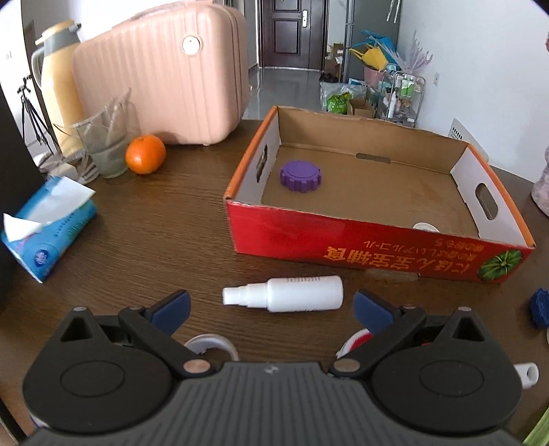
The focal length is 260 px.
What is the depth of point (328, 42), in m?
3.363
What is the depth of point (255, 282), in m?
0.232
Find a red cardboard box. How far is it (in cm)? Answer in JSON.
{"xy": [389, 177], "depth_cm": 34.7}
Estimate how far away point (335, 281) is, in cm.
20.0
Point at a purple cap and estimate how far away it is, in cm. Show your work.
Pixel: (298, 175)
Edges: (280, 176), (321, 176)
Apparent size = 321 - 280 = 41 px
Actual size ≈ 5.2 cm
Depth = focal length · actual size / apparent size = 260 · 5.2 / 41 = 33.0 cm
